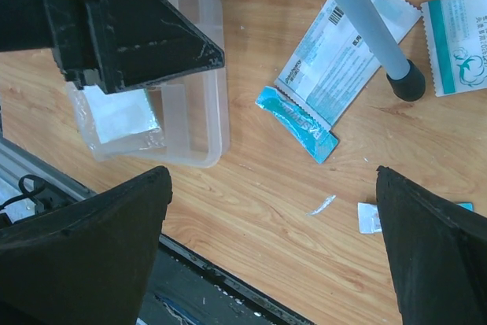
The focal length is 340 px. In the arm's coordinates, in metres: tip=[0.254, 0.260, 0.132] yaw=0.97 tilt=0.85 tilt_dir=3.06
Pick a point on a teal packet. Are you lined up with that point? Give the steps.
Teal packet: at (317, 140)
Where the gripper would land if lowered vertically: (354, 134)
Gap right in the picture ≈ -0.028 m
Gap up in the picture ≈ -0.006 m
Picture right, in the arm's axes = (cos(yaw), sin(yaw)) = (cos(0.97), sin(0.97)) = (0.565, 0.825)
Picture up, in the arm's axes = (-sin(yaw), cos(yaw)) = (-0.825, 0.565)
Move = gap right * picture right + gap up * picture up = -0.028 * (0.565, 0.825) + (-0.006) * (-0.825, 0.565) = (-0.011, -0.026) m
Goal = tip + move = (0.254, 0.260) + (-0.011, -0.026) = (0.243, 0.234) m
Distance to move = sqrt((-0.011)^2 + (-0.026)^2) = 0.028 m
Lined up (within 0.02 m)? 0.028 >= 0.02, so no
